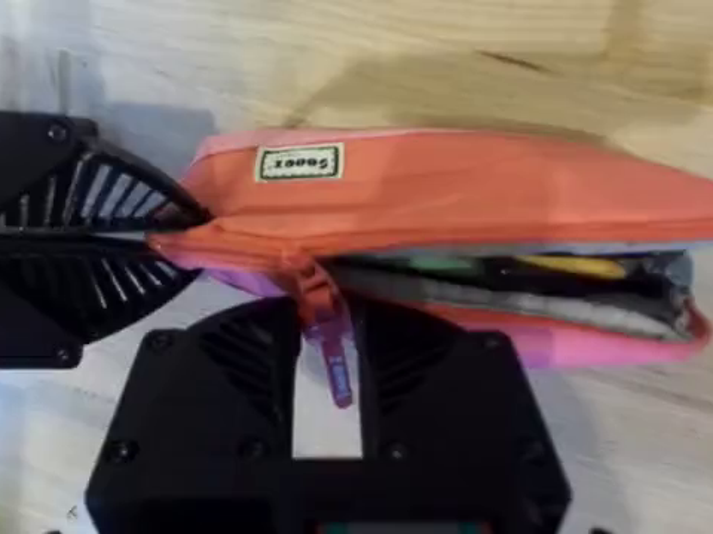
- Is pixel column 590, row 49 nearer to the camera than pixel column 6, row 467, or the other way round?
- Pixel column 590, row 49
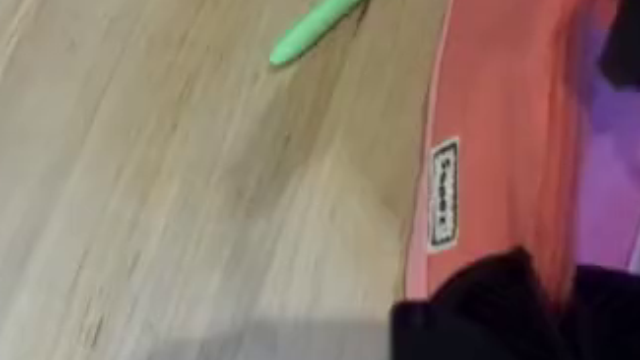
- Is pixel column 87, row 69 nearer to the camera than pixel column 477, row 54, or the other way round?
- Pixel column 477, row 54
